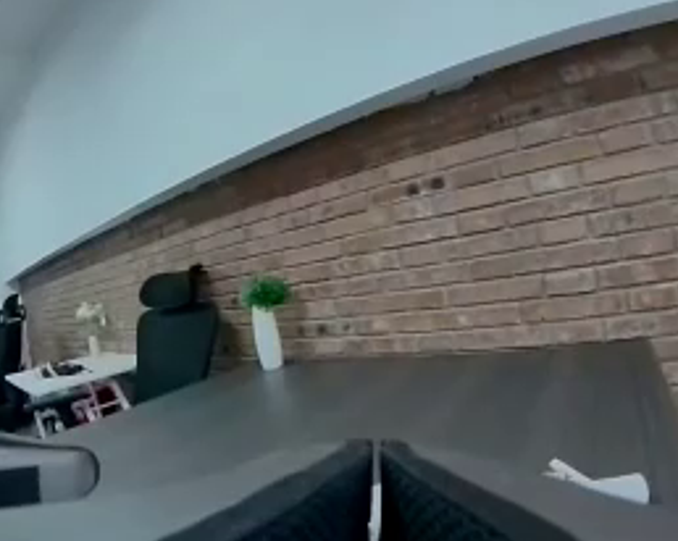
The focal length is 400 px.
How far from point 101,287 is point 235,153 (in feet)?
5.250

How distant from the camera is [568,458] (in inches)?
16.62

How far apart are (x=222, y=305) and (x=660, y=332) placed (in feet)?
4.719

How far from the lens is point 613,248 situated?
761 mm

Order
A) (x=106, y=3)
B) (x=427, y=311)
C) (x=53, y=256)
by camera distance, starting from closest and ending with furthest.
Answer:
(x=427, y=311) → (x=106, y=3) → (x=53, y=256)

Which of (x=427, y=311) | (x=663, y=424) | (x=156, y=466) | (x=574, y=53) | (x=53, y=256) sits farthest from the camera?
(x=53, y=256)

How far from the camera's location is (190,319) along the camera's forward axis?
4.850 feet

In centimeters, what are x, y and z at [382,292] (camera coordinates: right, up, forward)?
(12.3, -6.4, 112.1)

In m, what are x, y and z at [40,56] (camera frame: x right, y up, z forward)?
(-2.446, 1.680, 2.576)

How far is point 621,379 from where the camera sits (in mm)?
585

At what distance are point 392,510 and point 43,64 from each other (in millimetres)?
3744

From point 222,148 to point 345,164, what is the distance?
436 millimetres

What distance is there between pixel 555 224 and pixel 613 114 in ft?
0.939

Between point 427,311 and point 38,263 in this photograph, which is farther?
point 38,263

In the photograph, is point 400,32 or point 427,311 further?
point 427,311

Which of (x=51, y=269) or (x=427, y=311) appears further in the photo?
(x=51, y=269)

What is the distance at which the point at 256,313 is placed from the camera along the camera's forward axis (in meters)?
1.237

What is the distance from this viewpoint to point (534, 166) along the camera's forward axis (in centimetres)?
84.3

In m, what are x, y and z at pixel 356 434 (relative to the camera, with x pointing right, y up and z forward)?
(0.026, -0.281, 0.653)

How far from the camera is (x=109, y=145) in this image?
1.787 meters

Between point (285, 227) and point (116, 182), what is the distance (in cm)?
102.1

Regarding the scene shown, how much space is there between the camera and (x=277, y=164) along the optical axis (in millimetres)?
1307

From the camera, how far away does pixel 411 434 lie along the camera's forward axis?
609 mm
